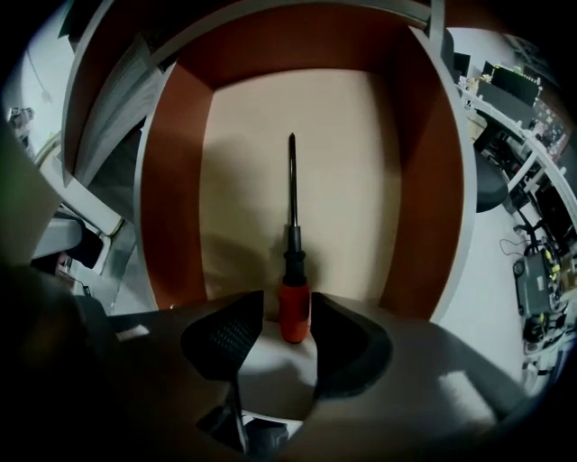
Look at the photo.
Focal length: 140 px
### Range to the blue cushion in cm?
no blue cushion visible

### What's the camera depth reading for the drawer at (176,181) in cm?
8.7

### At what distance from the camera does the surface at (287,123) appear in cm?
8.9

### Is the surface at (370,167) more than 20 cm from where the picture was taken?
no

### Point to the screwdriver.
(293,272)

